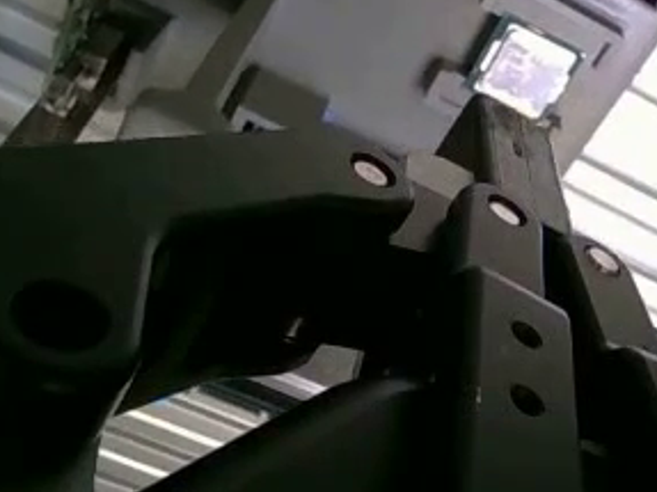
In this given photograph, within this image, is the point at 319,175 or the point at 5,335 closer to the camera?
the point at 5,335

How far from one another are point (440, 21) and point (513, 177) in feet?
0.77

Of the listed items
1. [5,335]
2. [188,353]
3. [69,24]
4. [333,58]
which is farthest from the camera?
[333,58]

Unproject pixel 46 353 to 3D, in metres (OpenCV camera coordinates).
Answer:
(-0.020, 0.008, 0.070)

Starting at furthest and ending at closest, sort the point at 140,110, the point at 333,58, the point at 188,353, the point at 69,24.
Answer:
1. the point at 333,58
2. the point at 69,24
3. the point at 140,110
4. the point at 188,353

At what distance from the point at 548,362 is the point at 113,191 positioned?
45mm

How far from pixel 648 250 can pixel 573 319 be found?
32.9 centimetres

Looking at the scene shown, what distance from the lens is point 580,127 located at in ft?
1.23

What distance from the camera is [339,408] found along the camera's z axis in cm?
8.3

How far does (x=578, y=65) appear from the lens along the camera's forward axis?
1.141 ft

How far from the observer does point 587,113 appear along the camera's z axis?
36.9 cm

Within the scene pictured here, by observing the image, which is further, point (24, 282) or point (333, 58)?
point (333, 58)

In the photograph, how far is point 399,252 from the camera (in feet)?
0.36

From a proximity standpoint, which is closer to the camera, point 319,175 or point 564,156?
point 319,175

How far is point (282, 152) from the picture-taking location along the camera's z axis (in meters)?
0.11

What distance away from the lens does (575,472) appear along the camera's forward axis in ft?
0.24

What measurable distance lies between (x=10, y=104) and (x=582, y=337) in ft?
1.19

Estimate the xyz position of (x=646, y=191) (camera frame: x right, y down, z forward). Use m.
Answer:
(0.144, -0.025, 0.396)

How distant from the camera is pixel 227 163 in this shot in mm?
100

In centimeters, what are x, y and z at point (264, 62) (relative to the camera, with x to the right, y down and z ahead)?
(-2.6, -7.6, 37.8)

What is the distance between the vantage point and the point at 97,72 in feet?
1.10

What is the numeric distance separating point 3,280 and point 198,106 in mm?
186

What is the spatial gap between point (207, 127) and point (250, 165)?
15.2 cm
